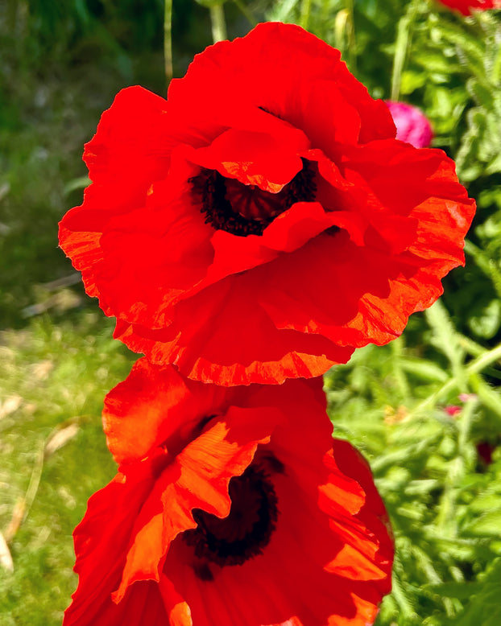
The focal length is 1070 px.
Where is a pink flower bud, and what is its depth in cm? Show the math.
Pixel: (411, 124)
Opposite edges: (390, 100), (428, 145)
Apparent size = sqrt((428 - 390)**2 + (145 - 100)**2) = 59 px
Physical size ~ 2.7 cm
Distance from the camera = focal length * physical size / apparent size = 1070 * 2.7 / 59 = 49.0 cm
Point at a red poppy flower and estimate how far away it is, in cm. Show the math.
Pixel: (262, 213)
Opposite edges: (63, 220), (472, 210)
Apparent size = sqrt((472 - 63)**2 + (220 - 210)**2) = 409 px
Physical size ~ 13.7 cm
Distance from the camera = focal length * physical size / apparent size = 1070 * 13.7 / 409 = 35.8 cm
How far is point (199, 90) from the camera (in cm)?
34.1
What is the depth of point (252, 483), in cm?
40.9
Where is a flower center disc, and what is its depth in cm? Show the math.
Pixel: (248, 199)
Opposite edges: (201, 204), (314, 193)
Apparent size = sqrt((314 - 201)**2 + (204 - 193)**2) = 114 px
Physical size ~ 4.0 cm
Distance from the camera = focal length * physical size / apparent size = 1070 * 4.0 / 114 = 37.5 cm
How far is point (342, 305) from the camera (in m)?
0.358
